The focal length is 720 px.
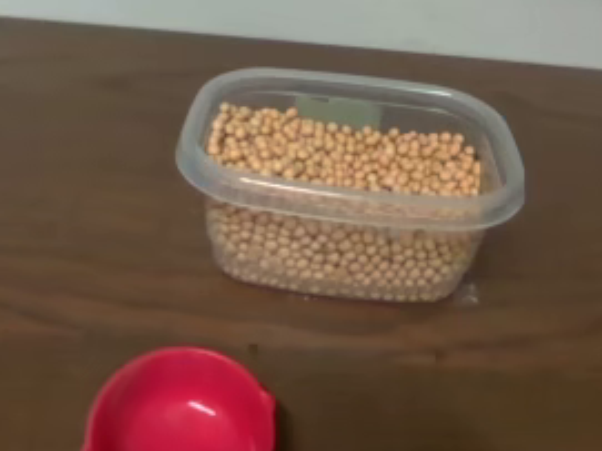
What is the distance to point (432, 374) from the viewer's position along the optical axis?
0.324m

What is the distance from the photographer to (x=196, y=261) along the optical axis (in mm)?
369

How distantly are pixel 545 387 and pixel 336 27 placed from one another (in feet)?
1.227

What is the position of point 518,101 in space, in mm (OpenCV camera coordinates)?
(169, -97, 556)

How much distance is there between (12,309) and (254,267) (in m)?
0.112

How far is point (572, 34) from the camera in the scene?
60.8 centimetres

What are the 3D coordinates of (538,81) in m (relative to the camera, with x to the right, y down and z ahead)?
(0.197, -0.120, 0.591)

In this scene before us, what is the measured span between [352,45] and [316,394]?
378 mm

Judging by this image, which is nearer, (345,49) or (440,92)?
(440,92)

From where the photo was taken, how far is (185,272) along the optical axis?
0.362 m

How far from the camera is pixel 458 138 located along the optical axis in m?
0.379

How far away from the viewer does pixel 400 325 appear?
1.134ft

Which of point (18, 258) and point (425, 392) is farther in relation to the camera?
point (18, 258)

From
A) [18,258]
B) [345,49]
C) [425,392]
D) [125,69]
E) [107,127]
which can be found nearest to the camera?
[425,392]

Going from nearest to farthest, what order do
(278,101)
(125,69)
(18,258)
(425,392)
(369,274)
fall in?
(425,392) < (369,274) < (18,258) < (278,101) < (125,69)

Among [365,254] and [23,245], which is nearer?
[365,254]

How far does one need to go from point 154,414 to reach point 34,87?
313 mm

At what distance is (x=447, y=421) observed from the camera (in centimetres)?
30.5

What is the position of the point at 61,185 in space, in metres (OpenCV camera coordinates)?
(-0.138, -0.023, 0.410)

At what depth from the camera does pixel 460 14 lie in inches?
23.43

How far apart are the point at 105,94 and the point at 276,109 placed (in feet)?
0.567

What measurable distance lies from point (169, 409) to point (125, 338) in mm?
60

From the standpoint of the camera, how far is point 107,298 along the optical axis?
342 mm
